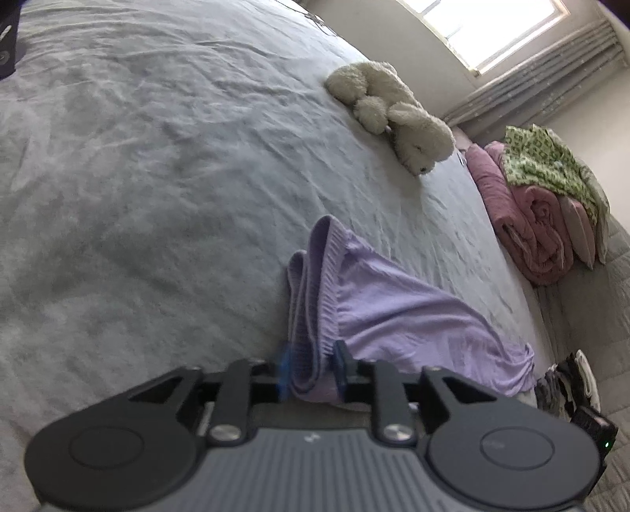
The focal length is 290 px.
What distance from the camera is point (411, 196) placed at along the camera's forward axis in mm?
447

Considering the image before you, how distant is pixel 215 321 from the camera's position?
0.155 m

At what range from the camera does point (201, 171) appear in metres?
0.187

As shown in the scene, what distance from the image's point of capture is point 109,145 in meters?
0.146

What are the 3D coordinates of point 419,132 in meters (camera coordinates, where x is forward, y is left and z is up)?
(0.460, -0.196, 0.262)

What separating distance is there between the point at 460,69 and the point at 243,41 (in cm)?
228.1

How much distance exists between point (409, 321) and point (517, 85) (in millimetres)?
2526

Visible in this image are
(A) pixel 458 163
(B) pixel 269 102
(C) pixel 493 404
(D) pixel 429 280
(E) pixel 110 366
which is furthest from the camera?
(A) pixel 458 163

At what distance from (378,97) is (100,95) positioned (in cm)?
47.9

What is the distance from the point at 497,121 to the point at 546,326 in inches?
73.08

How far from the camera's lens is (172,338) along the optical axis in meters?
0.134

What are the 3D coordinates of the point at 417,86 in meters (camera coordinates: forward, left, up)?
(1.894, -0.850, 1.534)

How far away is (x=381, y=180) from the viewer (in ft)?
1.296

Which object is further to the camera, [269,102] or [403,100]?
[403,100]

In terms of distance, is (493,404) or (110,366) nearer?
(493,404)

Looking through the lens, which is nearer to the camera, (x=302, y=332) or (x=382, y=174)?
(x=302, y=332)

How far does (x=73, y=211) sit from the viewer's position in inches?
4.63

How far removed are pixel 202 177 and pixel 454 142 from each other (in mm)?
506

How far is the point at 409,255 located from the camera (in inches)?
13.46

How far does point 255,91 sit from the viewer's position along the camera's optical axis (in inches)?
11.40

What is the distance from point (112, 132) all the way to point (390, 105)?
0.487 metres

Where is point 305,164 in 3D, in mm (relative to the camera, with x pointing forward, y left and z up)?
(281, 6, 113)

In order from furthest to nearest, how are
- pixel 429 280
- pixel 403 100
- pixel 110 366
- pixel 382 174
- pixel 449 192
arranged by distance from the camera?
pixel 449 192 > pixel 403 100 > pixel 382 174 > pixel 429 280 > pixel 110 366
